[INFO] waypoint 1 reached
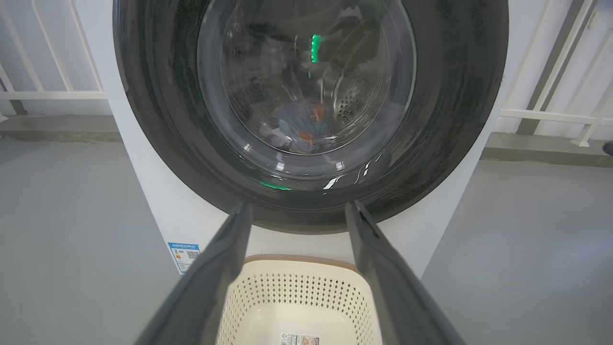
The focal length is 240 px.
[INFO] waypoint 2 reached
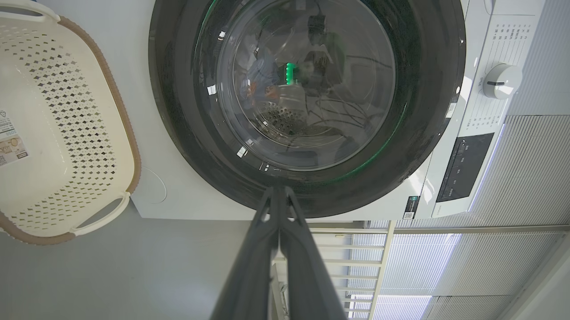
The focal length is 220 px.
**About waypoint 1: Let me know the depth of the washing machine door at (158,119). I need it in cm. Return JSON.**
{"result_cm": 30.0}

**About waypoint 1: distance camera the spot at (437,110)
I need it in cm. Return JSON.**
{"result_cm": 28.8}

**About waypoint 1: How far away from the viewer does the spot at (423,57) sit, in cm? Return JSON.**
{"result_cm": 27.0}

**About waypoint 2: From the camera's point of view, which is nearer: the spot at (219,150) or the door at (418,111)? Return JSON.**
{"result": "door at (418,111)"}

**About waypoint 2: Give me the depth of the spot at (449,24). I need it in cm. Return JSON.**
{"result_cm": 25.0}

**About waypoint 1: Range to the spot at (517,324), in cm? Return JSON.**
{"result_cm": 44.7}

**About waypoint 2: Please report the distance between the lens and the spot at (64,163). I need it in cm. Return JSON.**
{"result_cm": 37.5}

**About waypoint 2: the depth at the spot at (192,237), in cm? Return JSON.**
{"result_cm": 78.3}

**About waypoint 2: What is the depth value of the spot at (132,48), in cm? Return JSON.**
{"result_cm": 33.5}

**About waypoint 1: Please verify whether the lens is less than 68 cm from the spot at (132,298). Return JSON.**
{"result": true}

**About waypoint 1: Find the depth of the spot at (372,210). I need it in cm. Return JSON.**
{"result_cm": 35.4}

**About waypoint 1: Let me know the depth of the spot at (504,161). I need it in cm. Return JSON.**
{"result_cm": 107.9}

